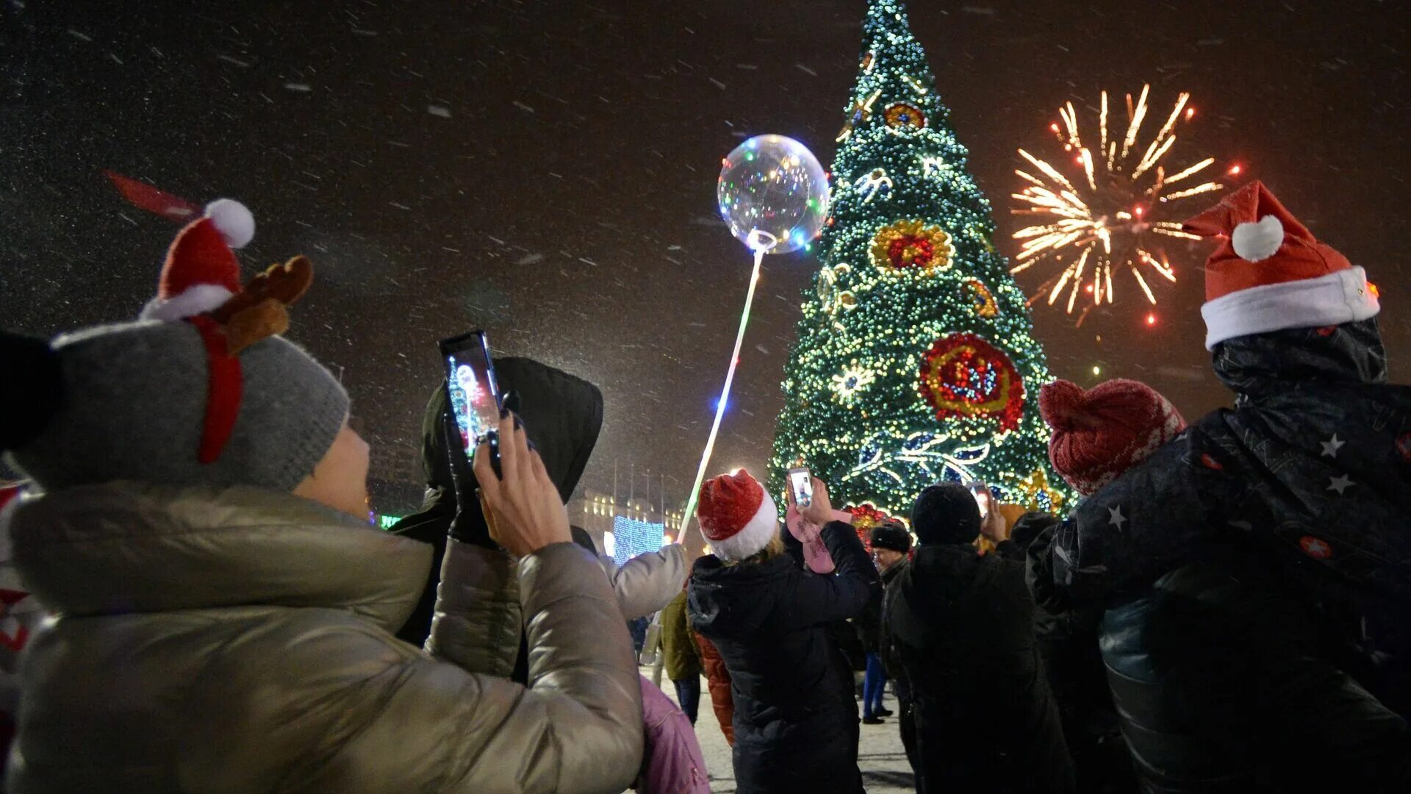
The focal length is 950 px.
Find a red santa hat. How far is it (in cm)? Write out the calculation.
Pixel: (1273, 271)
Opposite edges: (1184, 226), (1375, 315)
Size in pixels = √((1375 - 1184)² + (315 - 226)²) = 211 px
True size ≈ 30.1 cm
Distance from the camera = focal length · true size / size in pixels = 950 · 30.1 / 211 = 135.5 cm
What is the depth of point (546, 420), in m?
1.222
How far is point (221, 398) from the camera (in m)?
0.915
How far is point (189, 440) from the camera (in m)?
0.909
